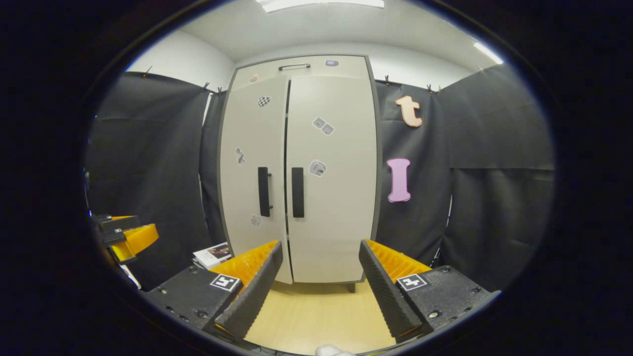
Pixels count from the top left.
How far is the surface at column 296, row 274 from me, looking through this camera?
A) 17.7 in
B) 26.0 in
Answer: A
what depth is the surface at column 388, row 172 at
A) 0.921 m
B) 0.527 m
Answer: A
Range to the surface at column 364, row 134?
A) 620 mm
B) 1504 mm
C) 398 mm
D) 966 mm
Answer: C
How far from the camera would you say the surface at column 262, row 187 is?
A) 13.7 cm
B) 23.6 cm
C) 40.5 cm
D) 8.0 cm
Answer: C
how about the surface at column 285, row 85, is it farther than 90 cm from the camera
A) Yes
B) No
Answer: B
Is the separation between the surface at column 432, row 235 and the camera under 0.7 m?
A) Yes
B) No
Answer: B
